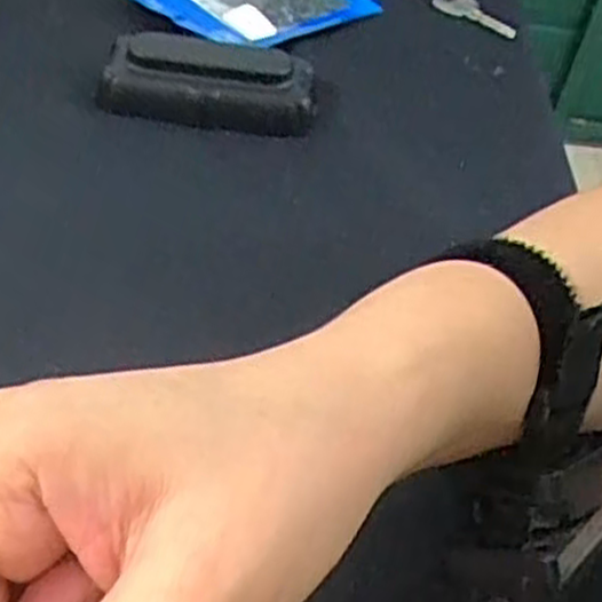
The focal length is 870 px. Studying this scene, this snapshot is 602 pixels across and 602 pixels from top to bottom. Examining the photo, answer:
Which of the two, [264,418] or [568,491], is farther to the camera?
[568,491]

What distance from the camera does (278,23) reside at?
522 mm

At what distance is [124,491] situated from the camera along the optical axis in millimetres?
158

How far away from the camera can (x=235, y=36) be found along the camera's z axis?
0.49m

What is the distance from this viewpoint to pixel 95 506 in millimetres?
156

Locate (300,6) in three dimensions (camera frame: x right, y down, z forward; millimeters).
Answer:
(-1, -181, 539)

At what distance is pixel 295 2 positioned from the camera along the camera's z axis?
0.54 m

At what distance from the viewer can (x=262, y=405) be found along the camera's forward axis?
0.568ft

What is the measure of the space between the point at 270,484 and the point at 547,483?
108 millimetres

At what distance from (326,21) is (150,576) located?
17.23 inches

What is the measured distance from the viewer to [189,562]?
150mm

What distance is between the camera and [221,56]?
43.6cm

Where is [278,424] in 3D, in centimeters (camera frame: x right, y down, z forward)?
(-0.4, 2.4, 17.2)

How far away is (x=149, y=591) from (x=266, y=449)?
0.04m

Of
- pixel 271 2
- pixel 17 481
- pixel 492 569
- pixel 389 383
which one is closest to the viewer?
pixel 17 481

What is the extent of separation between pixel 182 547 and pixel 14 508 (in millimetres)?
31

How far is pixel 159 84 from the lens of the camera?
1.434 ft

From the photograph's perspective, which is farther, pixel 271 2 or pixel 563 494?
pixel 271 2

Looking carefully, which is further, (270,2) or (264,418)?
(270,2)

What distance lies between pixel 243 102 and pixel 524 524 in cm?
26.8

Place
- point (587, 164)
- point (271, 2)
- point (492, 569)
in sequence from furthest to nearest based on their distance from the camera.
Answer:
point (587, 164) → point (271, 2) → point (492, 569)

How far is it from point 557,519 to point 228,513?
0.399 ft

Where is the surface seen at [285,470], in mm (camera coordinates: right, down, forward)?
(-3, 33, 167)
